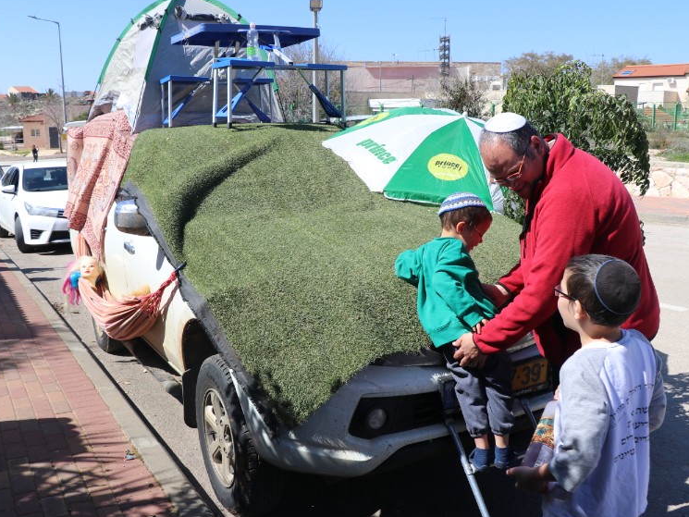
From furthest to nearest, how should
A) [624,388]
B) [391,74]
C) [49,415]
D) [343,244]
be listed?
[391,74] > [49,415] > [343,244] > [624,388]

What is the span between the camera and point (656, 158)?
881 inches

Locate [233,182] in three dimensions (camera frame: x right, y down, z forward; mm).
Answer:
(-771, -527, 4847)

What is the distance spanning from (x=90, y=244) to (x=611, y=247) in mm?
4839

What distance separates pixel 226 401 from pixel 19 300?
20.6 feet

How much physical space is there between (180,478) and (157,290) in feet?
3.82

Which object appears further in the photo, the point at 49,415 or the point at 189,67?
the point at 189,67

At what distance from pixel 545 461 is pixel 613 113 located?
2980 millimetres

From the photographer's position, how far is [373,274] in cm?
369

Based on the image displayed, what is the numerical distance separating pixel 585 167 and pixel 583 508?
1.29 m

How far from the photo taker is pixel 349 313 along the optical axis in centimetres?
340

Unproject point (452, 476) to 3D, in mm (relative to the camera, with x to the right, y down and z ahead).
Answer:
(670, 1354, 4390)

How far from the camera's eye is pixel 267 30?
7084 millimetres

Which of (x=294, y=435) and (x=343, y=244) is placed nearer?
(x=294, y=435)

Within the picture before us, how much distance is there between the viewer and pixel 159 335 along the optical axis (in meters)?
4.85

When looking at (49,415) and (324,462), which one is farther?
(49,415)

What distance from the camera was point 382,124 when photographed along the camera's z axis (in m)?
5.71

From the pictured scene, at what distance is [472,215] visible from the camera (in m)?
3.32

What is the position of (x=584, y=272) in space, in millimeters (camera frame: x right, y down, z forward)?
(773, 45, 2300)

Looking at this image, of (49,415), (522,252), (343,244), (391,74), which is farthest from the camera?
(391,74)

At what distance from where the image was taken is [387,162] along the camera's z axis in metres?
5.26

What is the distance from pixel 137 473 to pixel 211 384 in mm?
828

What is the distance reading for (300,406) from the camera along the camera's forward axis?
3139 millimetres
